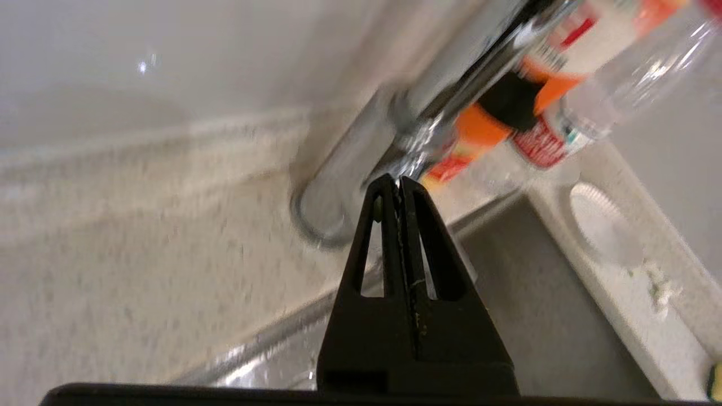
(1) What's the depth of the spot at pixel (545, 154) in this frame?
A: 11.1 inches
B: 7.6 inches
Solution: A: 11.1 inches
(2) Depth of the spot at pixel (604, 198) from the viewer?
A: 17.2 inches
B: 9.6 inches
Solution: A: 17.2 inches
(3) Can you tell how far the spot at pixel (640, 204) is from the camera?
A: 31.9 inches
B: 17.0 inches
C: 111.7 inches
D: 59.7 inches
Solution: B: 17.0 inches
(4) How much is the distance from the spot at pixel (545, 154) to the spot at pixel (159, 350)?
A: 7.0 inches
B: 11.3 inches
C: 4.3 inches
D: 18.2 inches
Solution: B: 11.3 inches
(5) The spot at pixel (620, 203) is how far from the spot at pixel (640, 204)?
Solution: 0.8 inches
